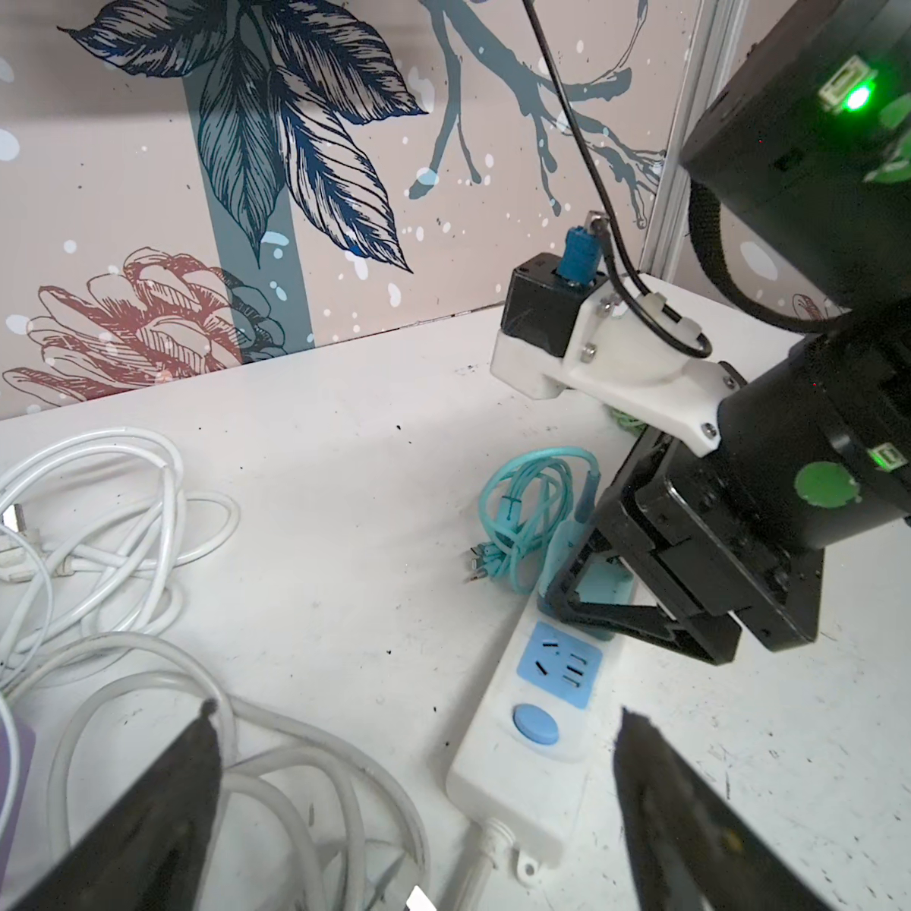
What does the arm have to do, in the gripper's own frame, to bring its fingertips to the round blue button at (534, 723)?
Right 0.055 meters; down 0.115 meters; forward 0.088 meters.
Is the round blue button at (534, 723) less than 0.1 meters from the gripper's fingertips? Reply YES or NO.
NO.
